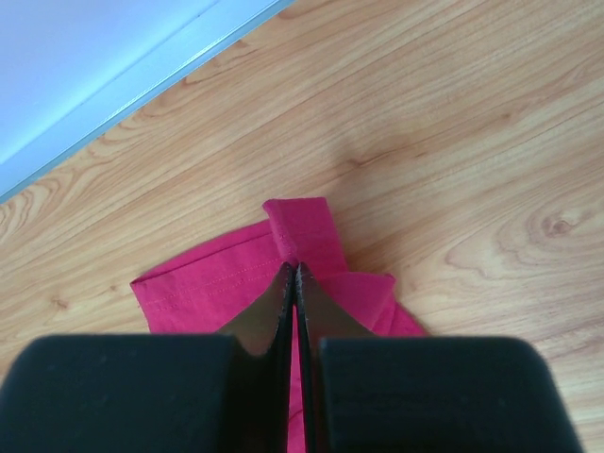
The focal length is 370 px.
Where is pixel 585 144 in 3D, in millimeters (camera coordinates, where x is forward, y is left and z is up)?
(153, -122, 34)

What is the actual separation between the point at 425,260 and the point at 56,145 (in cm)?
26.5

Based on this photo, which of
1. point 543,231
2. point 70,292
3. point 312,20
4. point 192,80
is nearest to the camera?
point 543,231

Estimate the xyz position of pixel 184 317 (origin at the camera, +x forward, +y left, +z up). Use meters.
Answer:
(0.231, 0.072, -0.059)

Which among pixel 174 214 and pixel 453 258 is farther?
pixel 174 214

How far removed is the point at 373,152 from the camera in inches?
7.20

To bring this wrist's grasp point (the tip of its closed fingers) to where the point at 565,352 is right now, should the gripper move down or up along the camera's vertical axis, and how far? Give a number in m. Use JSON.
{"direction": "down", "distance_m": 0.038}

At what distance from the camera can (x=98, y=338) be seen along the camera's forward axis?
0.034 metres

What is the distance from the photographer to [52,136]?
26.5 cm

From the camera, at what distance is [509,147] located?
163 millimetres

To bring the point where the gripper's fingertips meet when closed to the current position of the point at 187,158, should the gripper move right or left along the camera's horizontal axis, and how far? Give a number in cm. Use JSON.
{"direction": "left", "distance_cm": 6.5}

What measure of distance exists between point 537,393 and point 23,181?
347 millimetres

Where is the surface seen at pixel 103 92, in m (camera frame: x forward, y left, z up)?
(0.246, 0.132, 0.090)

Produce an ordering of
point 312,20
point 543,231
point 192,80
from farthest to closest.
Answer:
1. point 192,80
2. point 312,20
3. point 543,231

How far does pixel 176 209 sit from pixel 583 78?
215 millimetres

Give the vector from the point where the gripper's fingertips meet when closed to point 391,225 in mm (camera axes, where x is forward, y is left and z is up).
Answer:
(35, -48, 20)

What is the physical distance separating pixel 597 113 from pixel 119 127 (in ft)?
0.832

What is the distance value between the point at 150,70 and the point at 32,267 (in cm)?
17.6

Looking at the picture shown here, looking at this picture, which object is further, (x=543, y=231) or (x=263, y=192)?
(x=263, y=192)

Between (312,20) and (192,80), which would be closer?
(312,20)

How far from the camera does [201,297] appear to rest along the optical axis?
0.226m

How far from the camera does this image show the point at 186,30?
221 mm

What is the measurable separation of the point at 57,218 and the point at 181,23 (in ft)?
0.532

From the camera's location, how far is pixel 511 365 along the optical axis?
0.106 feet

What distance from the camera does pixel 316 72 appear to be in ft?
0.614

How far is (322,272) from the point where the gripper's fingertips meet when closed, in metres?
0.023

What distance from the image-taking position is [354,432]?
1.14 inches
